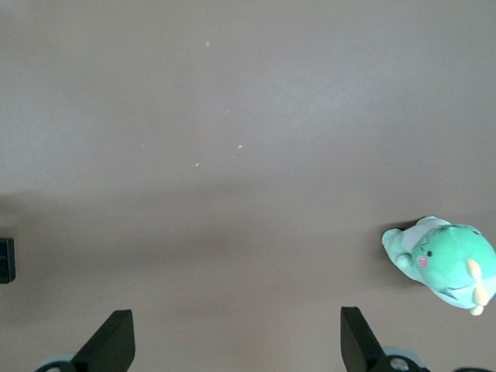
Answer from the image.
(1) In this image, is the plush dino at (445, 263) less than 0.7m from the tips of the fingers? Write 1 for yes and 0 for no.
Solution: 1
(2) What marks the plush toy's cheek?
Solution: There is a pink spot on its cheek.
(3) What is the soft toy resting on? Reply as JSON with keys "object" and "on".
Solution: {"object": "soft toy", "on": "plain greyish surface"}
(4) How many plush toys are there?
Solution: There is one plush toy.
